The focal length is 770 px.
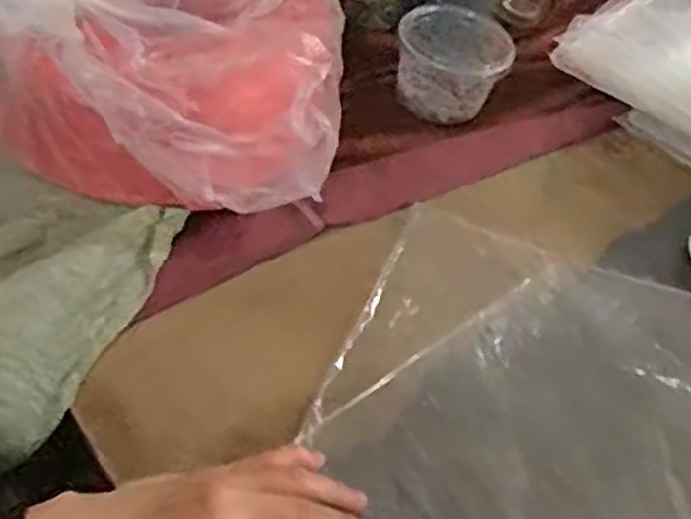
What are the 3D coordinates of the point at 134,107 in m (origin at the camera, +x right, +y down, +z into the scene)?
(-0.140, -0.101, 0.499)

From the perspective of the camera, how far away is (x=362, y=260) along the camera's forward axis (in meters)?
0.62

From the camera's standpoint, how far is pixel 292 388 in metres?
0.55

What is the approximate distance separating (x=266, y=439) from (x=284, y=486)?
0.06 meters

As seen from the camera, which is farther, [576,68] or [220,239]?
[576,68]

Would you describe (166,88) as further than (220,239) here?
No

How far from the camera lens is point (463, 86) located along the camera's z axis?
0.75m

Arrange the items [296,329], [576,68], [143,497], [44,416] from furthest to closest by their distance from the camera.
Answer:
[576,68], [296,329], [44,416], [143,497]

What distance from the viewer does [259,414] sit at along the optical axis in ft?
1.74

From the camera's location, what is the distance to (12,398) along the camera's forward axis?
50.7 cm

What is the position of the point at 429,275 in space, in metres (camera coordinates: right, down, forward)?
(0.066, 0.012, 0.622)

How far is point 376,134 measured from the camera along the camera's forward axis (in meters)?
0.72

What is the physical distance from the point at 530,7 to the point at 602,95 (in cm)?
19.0

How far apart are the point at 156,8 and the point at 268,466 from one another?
34.5cm

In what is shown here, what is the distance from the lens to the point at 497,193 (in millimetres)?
713

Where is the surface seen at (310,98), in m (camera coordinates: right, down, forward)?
(-0.026, -0.121, 0.566)

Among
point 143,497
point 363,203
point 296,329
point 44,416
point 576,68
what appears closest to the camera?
point 143,497

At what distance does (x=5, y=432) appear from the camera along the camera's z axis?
505 millimetres

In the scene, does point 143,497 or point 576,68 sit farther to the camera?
point 576,68

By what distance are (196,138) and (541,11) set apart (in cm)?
54.8

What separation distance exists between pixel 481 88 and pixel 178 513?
19.56 inches

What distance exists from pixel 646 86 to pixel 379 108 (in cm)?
28.9

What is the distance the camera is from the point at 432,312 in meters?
0.60
